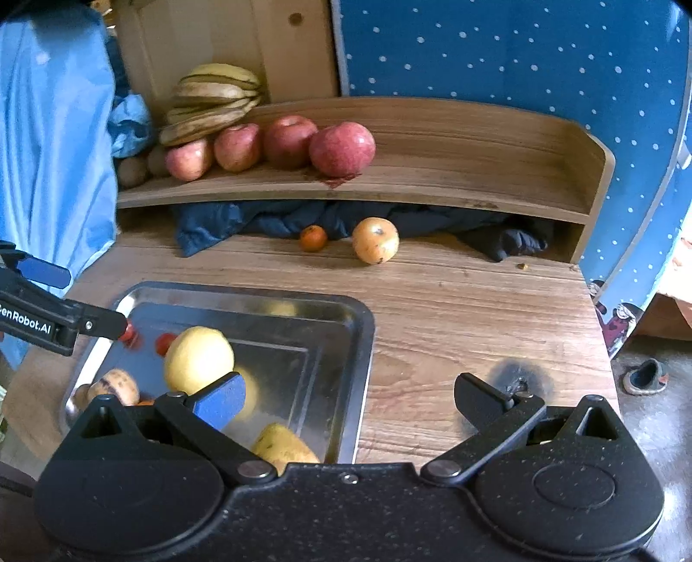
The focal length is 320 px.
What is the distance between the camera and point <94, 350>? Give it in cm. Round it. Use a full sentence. The camera is separated from point <94, 350> by 27 centimetres.
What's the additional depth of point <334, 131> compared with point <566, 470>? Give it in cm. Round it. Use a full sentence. How much farther point <334, 131> is than point <566, 470> from the camera: 25 centimetres.
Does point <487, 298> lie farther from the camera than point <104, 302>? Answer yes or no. no
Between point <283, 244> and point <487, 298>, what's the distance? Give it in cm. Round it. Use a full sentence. Between point <283, 244> and point <487, 298>, the distance is 24 centimetres.
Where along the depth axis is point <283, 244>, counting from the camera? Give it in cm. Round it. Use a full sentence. The depth at point <283, 244> is 37 centimetres.
